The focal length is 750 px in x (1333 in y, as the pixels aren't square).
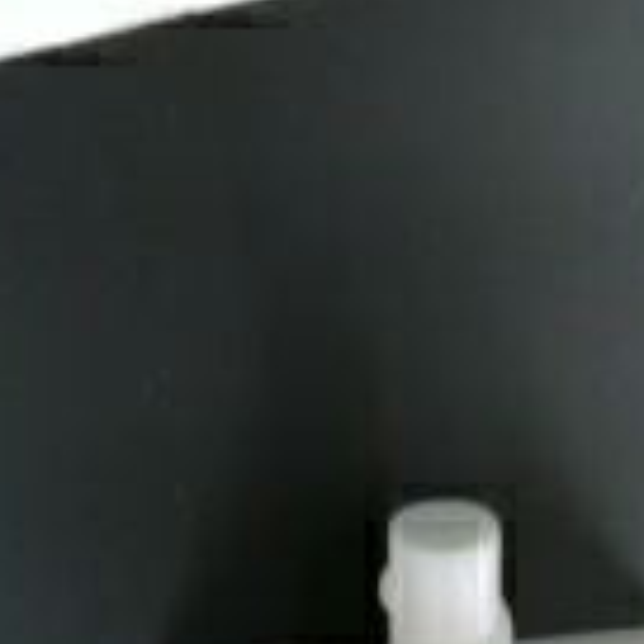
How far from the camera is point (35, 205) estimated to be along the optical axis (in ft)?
0.519

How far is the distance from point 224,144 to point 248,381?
2.8 cm

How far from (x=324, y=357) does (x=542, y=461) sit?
0.169ft

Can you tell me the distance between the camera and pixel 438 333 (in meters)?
0.163

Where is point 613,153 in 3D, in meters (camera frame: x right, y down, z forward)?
(0.064, -0.021, 0.161)

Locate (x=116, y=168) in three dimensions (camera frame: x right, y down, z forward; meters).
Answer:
(-0.041, -0.017, 0.158)

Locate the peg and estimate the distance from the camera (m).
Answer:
[442,613], 0.126 m

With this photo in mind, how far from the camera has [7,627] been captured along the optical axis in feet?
0.539

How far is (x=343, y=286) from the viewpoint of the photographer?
0.529 feet

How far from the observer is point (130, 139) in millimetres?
158

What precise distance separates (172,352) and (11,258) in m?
0.032

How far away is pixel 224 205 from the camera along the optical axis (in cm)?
15.9

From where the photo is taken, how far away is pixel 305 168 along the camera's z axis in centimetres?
15.9

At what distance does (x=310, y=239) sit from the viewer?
6.32 inches
